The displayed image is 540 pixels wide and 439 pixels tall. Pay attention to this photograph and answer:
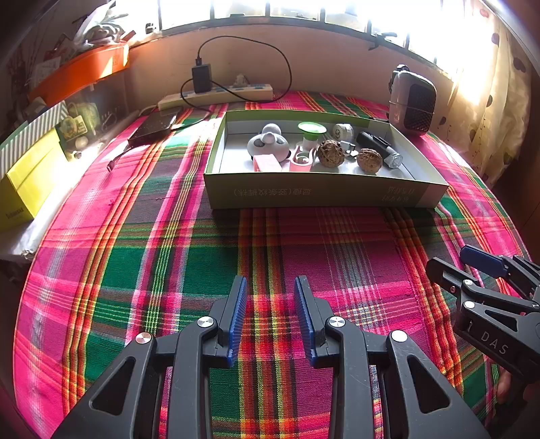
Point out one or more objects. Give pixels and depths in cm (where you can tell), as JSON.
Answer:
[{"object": "yellow box", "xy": [29, 182]}, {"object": "grey-white mouse-shaped gadget", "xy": [268, 144], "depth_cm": 20.3}, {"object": "small heater", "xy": [412, 101], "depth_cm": 26.0}, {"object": "shallow green cardboard box", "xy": [321, 194], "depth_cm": 16.1}, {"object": "black bike light", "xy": [380, 145], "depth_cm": 21.8}, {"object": "orange tray", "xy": [81, 68]}]

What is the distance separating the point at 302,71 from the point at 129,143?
452 mm

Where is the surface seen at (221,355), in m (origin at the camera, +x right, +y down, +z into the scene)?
(-0.017, 0.045, 0.064)

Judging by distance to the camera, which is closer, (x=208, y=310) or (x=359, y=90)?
(x=208, y=310)

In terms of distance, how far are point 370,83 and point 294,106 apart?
31.0 cm

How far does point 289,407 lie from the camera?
8.0cm

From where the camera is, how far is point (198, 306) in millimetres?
118

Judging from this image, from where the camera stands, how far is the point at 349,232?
15.8 centimetres

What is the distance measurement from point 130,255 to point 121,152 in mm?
213

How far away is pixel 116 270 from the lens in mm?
129

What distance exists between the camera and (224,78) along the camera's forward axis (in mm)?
424

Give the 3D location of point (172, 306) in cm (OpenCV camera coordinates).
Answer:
(-6.2, 4.9, 11.7)

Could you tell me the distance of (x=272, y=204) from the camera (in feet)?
0.546

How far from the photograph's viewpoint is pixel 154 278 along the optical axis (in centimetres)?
12.8

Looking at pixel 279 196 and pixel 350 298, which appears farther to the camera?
pixel 279 196

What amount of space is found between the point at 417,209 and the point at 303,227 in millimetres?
132

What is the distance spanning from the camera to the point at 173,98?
0.359 m

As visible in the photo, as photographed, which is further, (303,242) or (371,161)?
(371,161)
